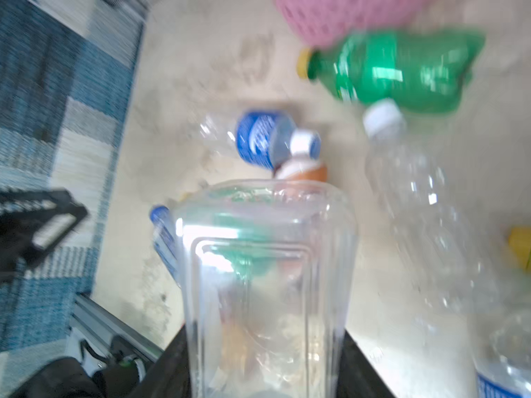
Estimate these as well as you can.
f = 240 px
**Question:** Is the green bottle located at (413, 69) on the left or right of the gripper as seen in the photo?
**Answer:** right

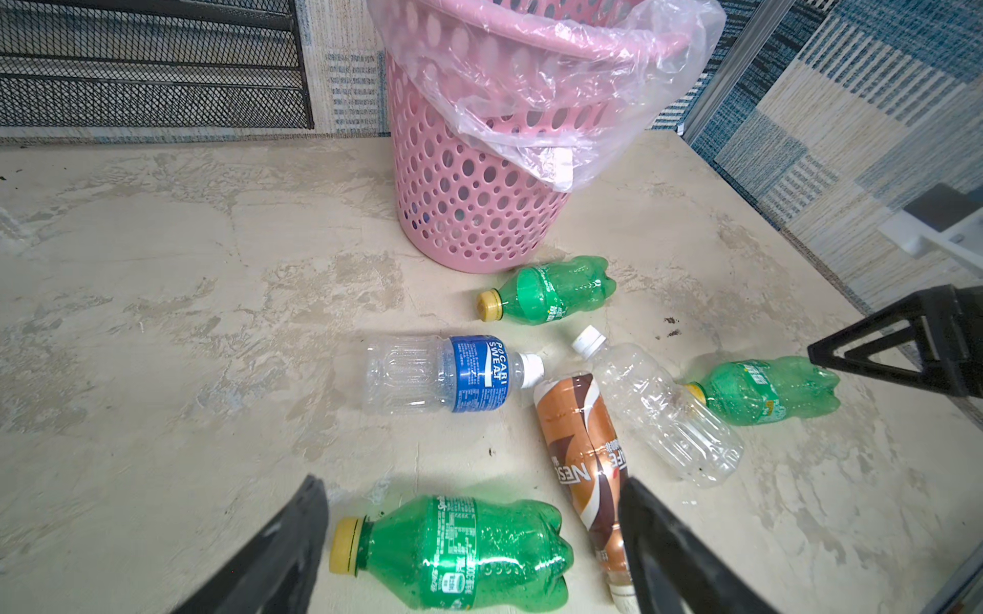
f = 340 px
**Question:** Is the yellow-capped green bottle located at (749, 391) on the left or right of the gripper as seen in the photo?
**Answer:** right

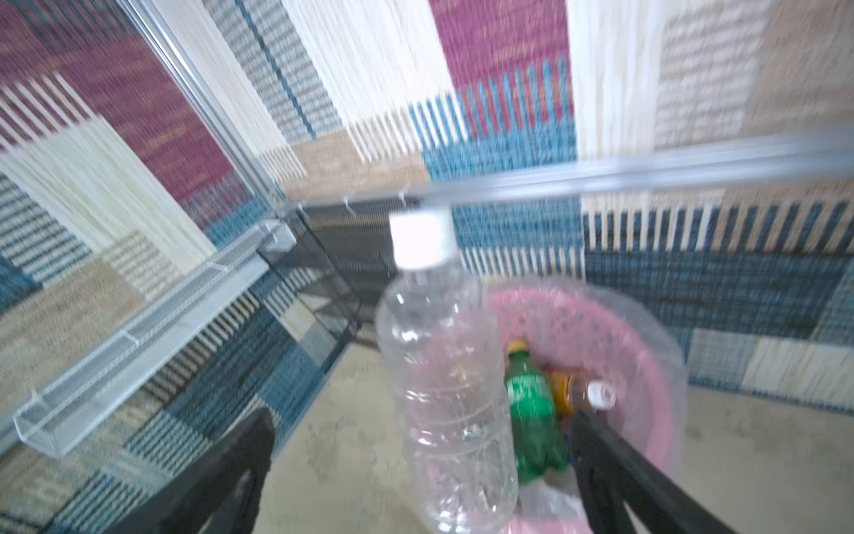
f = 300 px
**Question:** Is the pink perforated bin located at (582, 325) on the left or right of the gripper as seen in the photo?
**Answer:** right

